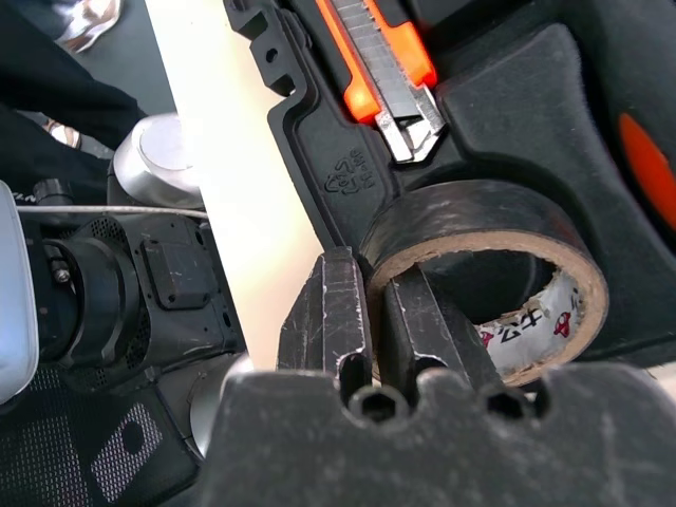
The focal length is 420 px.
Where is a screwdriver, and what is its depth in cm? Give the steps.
Position in the image: (367, 39)
Endpoints: (340, 90), (423, 45)
Size in pixels = √((423 − 340)² + (90 − 45)²) = 94 px
Actual size ≈ 2.7 cm
Distance from the camera = focal length × actual size / size in pixels = 420 × 2.7 / 94 = 12.1 cm
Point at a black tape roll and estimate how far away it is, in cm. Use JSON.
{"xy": [477, 216], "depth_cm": 7.6}
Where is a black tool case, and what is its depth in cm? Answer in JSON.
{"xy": [520, 90], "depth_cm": 10.2}
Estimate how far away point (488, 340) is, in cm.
10.2
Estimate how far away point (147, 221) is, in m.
0.28
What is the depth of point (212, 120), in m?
0.18
